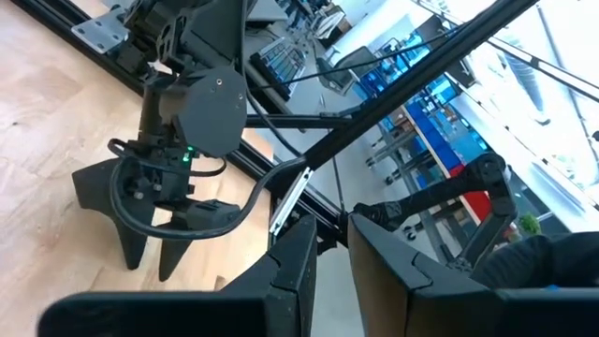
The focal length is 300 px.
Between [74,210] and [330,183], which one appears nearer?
[74,210]

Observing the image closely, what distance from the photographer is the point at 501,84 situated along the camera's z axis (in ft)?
14.03

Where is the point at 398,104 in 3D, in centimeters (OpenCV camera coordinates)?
(17.3, -12.2, 54.6)

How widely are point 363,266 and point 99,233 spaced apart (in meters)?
0.35

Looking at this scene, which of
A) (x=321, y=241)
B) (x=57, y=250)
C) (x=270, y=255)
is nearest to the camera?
(x=270, y=255)

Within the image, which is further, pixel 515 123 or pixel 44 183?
pixel 515 123

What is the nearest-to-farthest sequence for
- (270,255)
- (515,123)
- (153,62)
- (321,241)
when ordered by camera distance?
(270,255)
(153,62)
(321,241)
(515,123)

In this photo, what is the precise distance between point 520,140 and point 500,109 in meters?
0.54

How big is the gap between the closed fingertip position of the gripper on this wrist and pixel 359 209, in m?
0.68

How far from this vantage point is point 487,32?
18.83 inches

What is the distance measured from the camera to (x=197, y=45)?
0.940ft

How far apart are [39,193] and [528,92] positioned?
518.4 centimetres

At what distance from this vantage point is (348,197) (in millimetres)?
3378

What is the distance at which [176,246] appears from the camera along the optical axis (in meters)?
0.33

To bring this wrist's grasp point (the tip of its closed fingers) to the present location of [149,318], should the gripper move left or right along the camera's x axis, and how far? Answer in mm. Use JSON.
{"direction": "left", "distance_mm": 28}

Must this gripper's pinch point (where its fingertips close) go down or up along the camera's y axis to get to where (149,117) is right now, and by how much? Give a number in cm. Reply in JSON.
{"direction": "up", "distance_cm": 7.3}

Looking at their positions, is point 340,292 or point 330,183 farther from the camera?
point 330,183

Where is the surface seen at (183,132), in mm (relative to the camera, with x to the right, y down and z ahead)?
(-93, -31, 240)

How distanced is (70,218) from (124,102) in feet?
0.76

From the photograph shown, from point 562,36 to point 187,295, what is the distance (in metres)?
4.76

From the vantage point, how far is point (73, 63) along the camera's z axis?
1.471 ft

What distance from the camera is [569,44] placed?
11.075ft

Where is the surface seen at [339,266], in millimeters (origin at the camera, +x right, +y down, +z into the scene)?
(306, 776, 2491)

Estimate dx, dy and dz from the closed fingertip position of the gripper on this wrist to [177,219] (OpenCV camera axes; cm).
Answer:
(-13.2, 2.8, 18.7)

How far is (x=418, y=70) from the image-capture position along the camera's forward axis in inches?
20.47

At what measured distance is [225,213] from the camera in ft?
0.98

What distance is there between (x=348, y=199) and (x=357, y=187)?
0.49 metres
